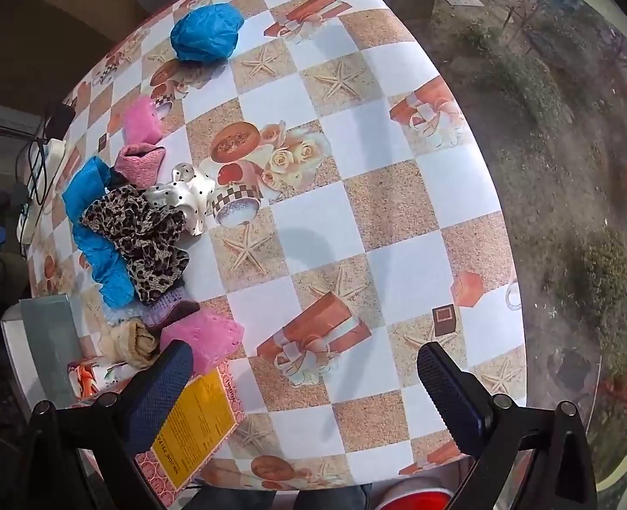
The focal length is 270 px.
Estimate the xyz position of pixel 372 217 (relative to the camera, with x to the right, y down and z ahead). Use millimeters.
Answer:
(48, -31, 217)

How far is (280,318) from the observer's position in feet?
0.766

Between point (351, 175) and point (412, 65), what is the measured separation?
0.137m

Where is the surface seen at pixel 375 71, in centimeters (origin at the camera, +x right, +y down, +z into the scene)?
(6.0, -17.5, 21.0)

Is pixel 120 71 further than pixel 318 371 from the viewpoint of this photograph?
Yes

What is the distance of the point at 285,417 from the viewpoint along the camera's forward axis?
0.766 ft

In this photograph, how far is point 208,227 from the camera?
245 mm

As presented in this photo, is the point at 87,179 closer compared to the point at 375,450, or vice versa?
the point at 87,179

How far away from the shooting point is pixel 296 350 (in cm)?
23.2

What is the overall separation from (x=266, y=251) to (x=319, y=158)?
0.094 m

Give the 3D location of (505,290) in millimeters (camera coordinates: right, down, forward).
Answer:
(170, 30, 194)

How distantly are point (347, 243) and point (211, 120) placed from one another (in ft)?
0.615

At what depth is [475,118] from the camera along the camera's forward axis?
0.789 metres

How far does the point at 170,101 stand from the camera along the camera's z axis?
25.2 cm

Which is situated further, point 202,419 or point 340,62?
point 340,62

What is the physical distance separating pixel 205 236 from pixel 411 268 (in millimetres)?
190

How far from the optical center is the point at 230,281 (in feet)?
0.791

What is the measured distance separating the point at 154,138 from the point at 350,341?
29.9 centimetres

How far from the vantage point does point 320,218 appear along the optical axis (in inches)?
8.88

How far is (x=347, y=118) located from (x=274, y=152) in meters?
0.072

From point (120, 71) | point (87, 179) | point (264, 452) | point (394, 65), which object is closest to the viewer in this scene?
point (87, 179)

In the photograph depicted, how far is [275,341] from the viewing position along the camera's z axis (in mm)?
235

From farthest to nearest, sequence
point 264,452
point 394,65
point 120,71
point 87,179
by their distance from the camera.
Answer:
1. point 120,71
2. point 264,452
3. point 394,65
4. point 87,179
